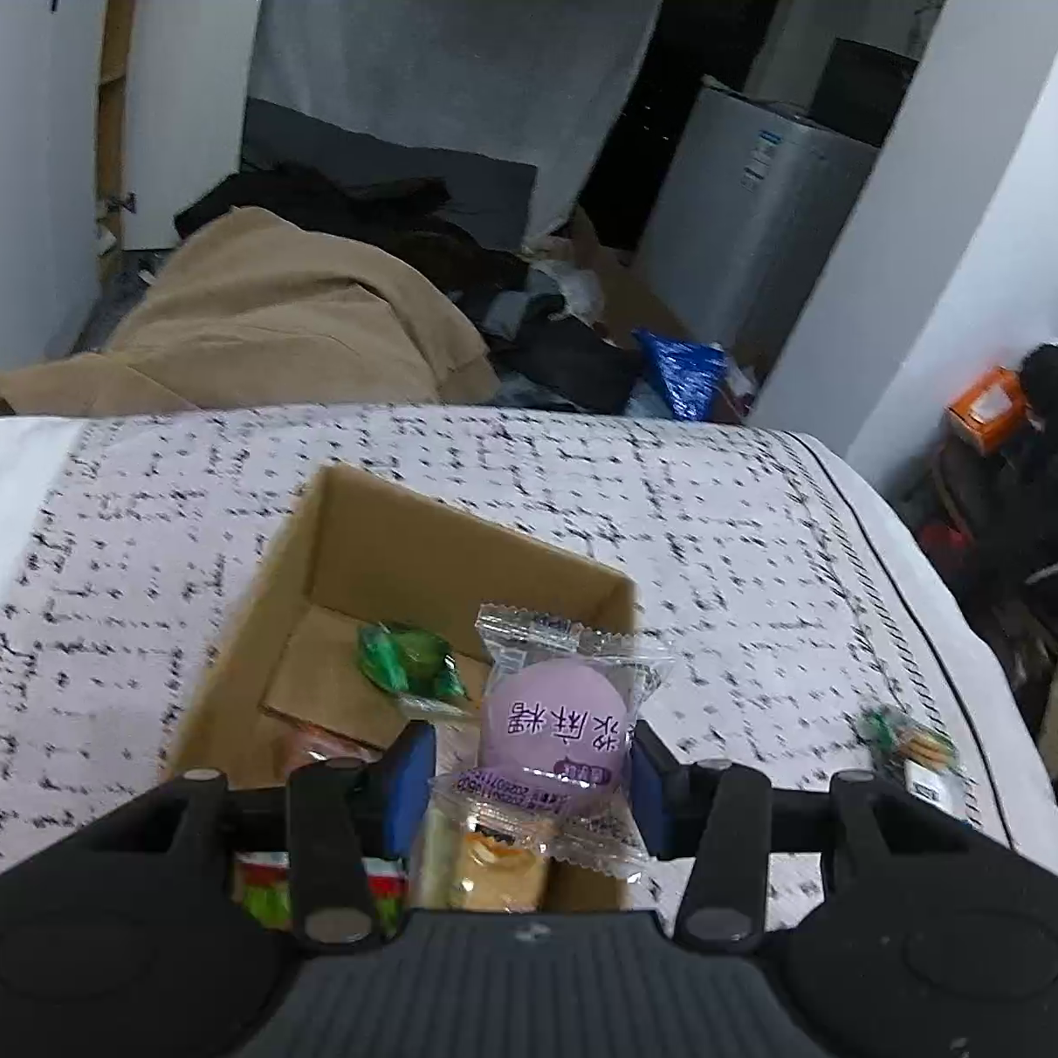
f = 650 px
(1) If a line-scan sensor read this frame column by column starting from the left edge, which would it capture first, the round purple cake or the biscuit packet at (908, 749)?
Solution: the round purple cake
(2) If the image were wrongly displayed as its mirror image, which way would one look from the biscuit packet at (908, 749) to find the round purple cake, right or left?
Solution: right
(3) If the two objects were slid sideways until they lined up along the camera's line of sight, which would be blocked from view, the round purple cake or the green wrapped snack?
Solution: the green wrapped snack
